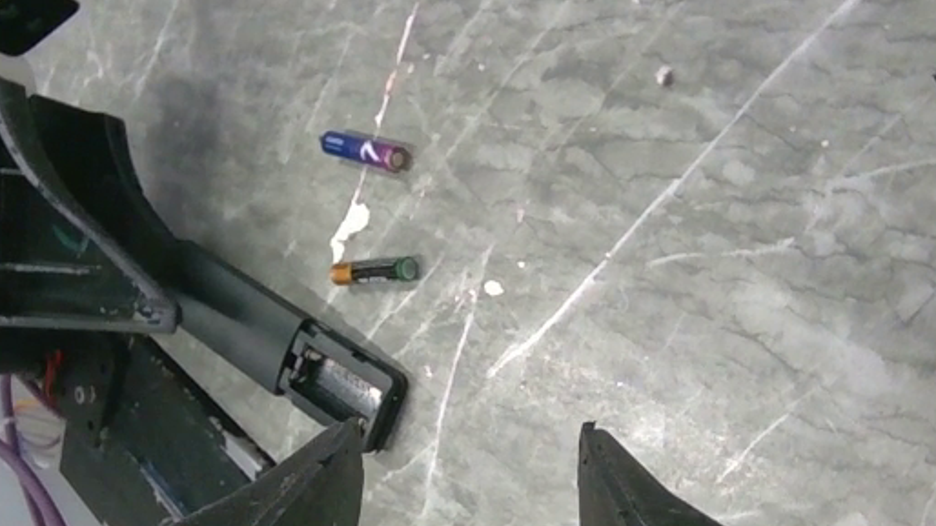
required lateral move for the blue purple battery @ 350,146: left
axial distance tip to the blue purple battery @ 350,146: 18.8 centimeters
